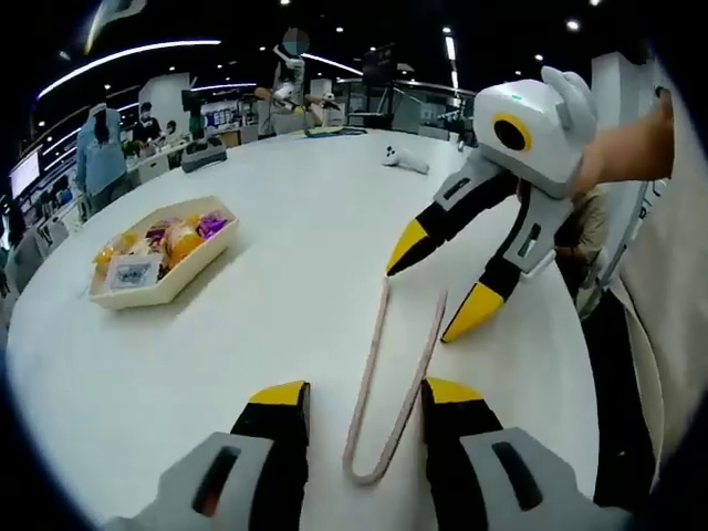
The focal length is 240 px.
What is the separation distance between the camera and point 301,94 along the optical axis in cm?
124.5

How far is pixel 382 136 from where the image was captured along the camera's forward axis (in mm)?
1109

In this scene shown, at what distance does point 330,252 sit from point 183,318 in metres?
0.152

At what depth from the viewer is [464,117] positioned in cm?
375.5

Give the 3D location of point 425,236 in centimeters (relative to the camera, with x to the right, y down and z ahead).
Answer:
(4.9, -2.8, 17.2)

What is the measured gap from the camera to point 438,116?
435.9 centimetres

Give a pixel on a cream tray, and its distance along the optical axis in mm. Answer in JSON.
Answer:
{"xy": [167, 285], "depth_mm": 144}

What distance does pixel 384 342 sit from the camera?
0.495 feet

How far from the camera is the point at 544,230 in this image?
0.116 meters

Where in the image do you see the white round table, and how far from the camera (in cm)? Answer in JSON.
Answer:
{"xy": [243, 353], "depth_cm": 13.5}

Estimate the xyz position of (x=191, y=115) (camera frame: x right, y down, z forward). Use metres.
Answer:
(-2.547, -2.364, 2.203)

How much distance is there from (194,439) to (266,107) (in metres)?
1.628

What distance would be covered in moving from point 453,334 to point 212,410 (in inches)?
6.29

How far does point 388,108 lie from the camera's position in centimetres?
162.7

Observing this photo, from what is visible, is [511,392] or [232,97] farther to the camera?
[232,97]

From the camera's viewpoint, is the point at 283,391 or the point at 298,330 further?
the point at 298,330

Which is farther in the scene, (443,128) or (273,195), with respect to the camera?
(443,128)

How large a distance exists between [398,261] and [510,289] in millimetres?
88

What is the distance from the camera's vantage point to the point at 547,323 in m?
0.162
